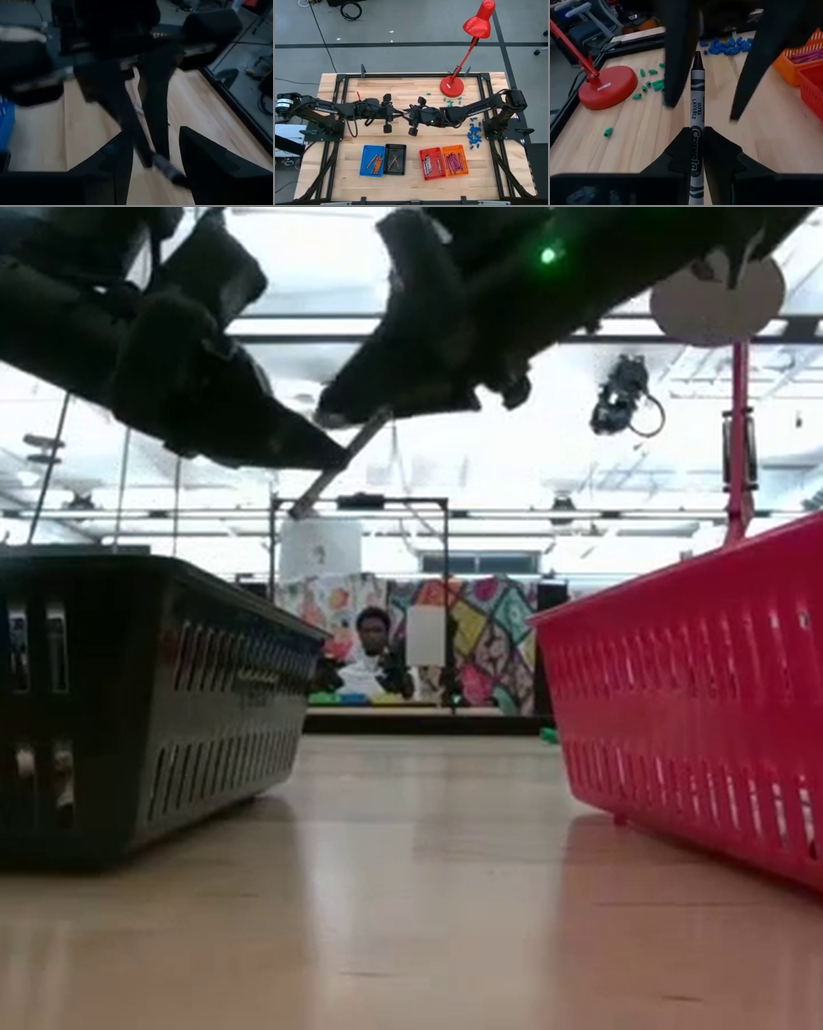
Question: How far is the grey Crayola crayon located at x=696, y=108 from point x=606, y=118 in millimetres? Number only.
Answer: 336

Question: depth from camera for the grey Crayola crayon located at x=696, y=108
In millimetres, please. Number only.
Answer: 107

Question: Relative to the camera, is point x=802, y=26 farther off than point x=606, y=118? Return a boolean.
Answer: False

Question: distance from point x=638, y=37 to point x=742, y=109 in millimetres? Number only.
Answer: 644

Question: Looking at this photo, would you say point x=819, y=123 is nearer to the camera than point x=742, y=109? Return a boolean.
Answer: False

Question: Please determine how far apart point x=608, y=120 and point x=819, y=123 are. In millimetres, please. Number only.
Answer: 381

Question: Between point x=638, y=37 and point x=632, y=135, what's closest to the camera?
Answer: point x=632, y=135

